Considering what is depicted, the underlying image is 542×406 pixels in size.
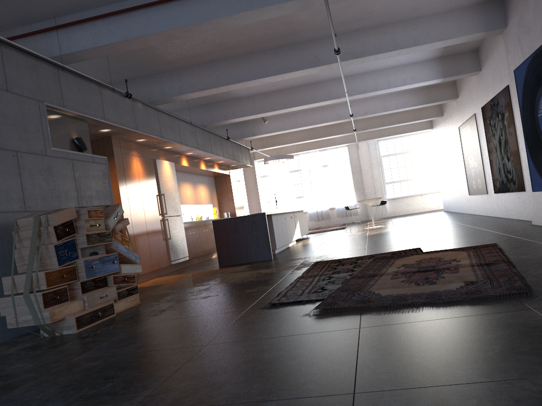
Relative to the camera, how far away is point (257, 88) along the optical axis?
11.3 metres

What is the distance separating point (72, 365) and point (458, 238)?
6.43 metres

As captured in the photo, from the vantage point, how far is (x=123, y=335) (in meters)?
4.16

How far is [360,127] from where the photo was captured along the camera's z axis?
17.1 m

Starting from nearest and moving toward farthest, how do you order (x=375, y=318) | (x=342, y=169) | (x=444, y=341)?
1. (x=444, y=341)
2. (x=375, y=318)
3. (x=342, y=169)

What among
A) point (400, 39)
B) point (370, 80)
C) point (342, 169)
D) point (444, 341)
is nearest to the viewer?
point (444, 341)

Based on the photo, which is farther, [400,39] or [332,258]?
[400,39]

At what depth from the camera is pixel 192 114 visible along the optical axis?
12129mm

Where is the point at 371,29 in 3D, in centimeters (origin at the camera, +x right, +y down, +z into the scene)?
(146, -334, 850)

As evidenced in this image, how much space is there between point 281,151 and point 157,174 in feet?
36.2

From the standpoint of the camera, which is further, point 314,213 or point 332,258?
point 314,213

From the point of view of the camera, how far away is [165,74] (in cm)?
918

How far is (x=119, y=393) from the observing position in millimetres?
2587

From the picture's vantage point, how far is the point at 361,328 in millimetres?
3160

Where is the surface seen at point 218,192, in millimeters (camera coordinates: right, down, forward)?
(-2366, -675, 15374)

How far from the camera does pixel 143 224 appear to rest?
29.6ft

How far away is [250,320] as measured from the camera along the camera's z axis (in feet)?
13.0

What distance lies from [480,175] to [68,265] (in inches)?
421

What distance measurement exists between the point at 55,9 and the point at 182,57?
2659mm

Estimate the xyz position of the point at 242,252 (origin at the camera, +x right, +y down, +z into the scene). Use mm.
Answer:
(-997, 813, 9586)

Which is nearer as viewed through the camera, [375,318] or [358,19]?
[375,318]

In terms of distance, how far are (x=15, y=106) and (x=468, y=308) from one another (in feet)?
17.4

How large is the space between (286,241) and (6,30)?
7318 millimetres
